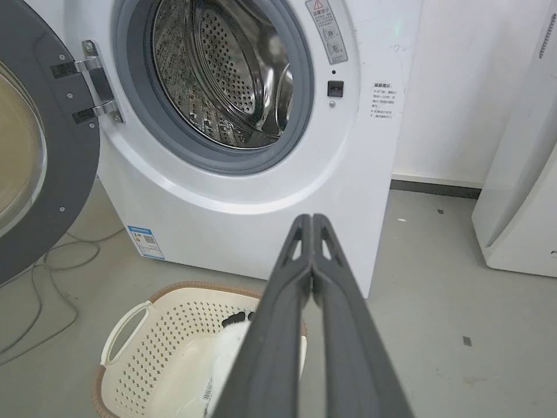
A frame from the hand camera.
Check if pixel (434, 255) is closer to camera than pixel (554, 38). Yes or no?
Answer: No.
Tell me the distance from the viewpoint to pixel (521, 342). Use centimeters. Reply in plain English.
Answer: The camera sees pixel (521, 342) at a depth of 54.4 cm.
What is the direct line distance between pixel (554, 38) and pixel (521, 342), in centimeters? Reply in plain English.
Answer: Measured point to point, pixel (554, 38) and pixel (521, 342) are 60.8 cm apart.
So how far is pixel (434, 255) from pixel (321, 109), in centimeters? Reply in plain English.
Answer: The distance separating pixel (434, 255) and pixel (321, 109) is roughly 57.4 cm.
Let me know the depth of pixel (321, 109). Use centimeters. Reply in plain English.
Answer: The range from the camera to pixel (321, 109) is 42.3 cm.
